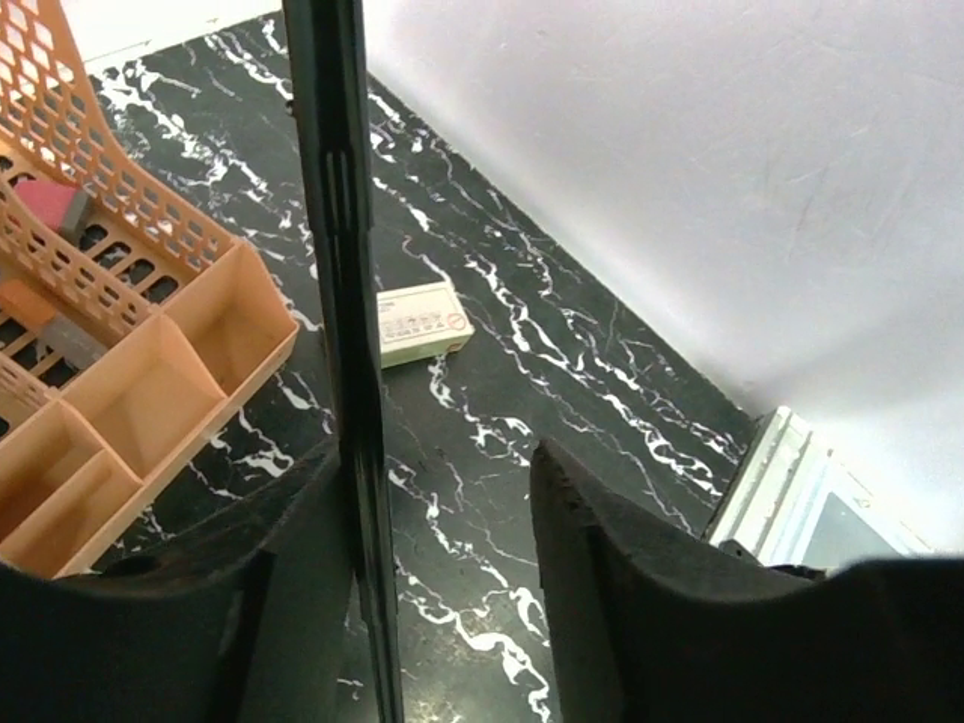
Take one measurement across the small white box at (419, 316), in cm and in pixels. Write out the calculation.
True size: about 6.4 cm
Edges: (413, 286), (429, 356)
Apparent size = sqrt((429 - 413)^2 + (356 - 286)^2) = 72 px
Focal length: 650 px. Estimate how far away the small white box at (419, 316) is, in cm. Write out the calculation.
Depth = focal length * true size / apparent size = 650 * 6.4 / 72 = 57.8 cm
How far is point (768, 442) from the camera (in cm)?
68.9
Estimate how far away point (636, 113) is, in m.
0.609
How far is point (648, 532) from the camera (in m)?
0.089
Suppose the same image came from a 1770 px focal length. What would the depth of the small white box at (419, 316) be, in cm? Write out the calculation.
Depth = focal length * true size / apparent size = 1770 * 6.4 / 72 = 157.3 cm
